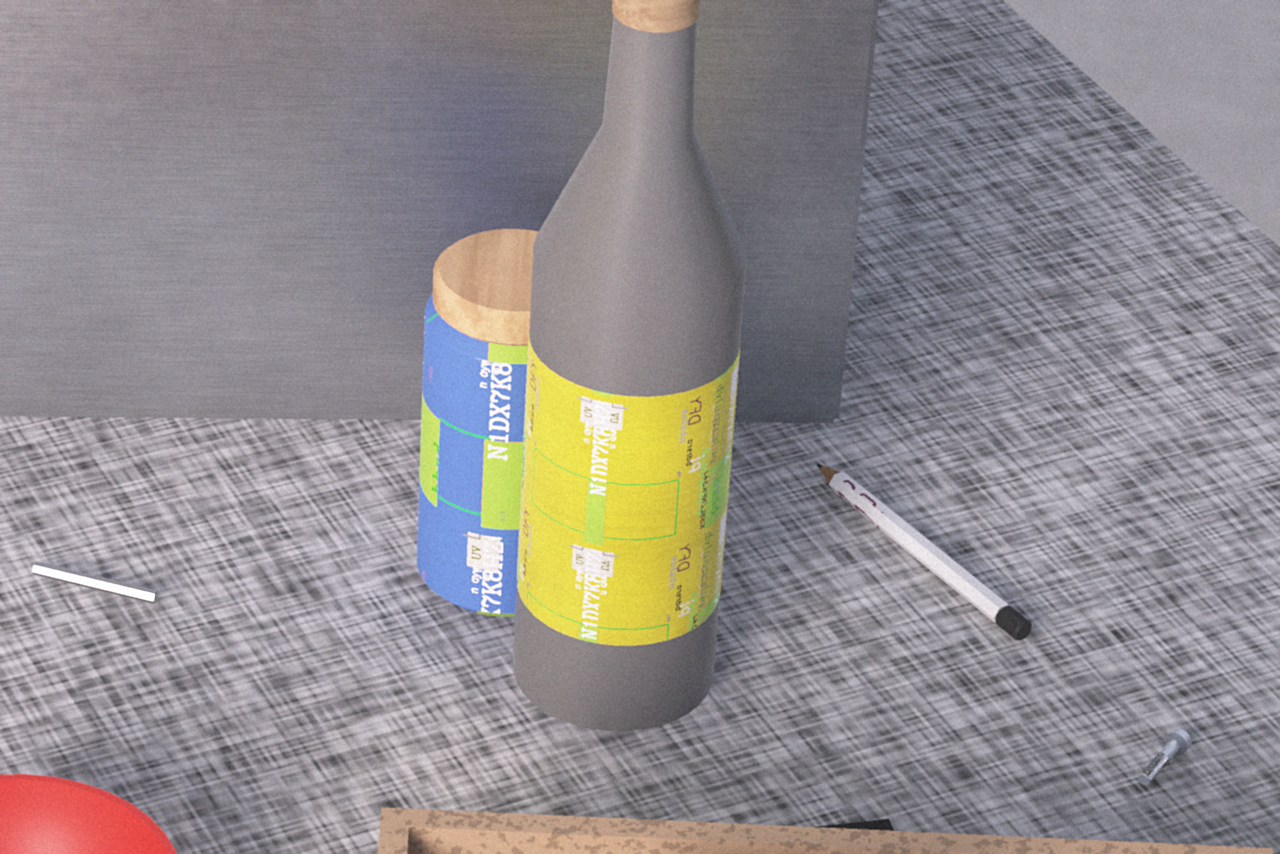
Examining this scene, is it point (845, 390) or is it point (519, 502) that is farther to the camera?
point (845, 390)

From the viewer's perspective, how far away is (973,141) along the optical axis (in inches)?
80.74

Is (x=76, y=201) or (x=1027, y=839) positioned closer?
(x=1027, y=839)

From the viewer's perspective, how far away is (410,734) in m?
1.672

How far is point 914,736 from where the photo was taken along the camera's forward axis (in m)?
1.688

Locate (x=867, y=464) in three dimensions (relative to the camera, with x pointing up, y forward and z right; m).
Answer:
(-0.015, 1.834, 0.092)

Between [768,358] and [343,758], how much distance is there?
0.282 meters

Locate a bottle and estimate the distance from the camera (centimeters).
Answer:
(630, 402), 159.7 centimeters

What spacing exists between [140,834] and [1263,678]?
17.65 inches

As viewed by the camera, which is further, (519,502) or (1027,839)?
(519,502)

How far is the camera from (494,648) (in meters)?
1.718

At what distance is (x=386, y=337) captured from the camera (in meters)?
1.819

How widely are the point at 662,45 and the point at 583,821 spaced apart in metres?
0.265

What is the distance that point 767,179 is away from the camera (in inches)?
70.40

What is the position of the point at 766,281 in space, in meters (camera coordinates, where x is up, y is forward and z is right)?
(0.058, 1.815, 0.051)

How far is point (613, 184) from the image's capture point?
1570mm

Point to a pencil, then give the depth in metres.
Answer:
(928, 554), 1.771 metres

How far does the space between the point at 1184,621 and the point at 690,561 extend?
223 millimetres

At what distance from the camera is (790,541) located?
178.6cm
